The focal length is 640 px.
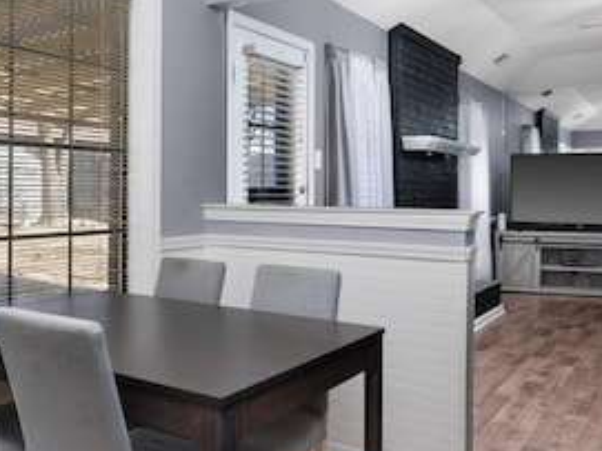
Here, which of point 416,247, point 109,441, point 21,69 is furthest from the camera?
point 416,247

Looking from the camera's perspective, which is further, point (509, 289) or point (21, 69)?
point (509, 289)

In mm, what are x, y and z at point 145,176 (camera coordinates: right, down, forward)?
(-758, -237, 3022)

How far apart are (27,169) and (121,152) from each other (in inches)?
21.7

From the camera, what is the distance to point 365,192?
4419 millimetres

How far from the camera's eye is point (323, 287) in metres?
2.46

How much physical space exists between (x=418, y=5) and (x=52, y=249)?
3.43 metres

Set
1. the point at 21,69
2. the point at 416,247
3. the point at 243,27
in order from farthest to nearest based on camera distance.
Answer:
the point at 243,27, the point at 416,247, the point at 21,69

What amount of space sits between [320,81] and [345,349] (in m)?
2.62

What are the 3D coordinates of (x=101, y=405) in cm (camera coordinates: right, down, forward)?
(-44, 39, 138)

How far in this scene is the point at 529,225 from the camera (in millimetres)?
8087

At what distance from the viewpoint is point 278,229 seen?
3250 mm

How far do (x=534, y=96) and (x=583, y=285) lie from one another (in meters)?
2.50

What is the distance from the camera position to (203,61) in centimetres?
333

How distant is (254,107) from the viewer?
3684 mm

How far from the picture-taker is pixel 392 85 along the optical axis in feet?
16.3

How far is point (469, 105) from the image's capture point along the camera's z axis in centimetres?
694

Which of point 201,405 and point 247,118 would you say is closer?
point 201,405

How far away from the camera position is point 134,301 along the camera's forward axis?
99.0 inches

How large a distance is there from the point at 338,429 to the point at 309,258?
0.80 meters

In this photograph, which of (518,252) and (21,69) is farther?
(518,252)

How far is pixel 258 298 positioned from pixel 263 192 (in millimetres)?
1336

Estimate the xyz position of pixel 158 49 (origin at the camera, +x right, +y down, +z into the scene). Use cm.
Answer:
(-70, -85, 303)
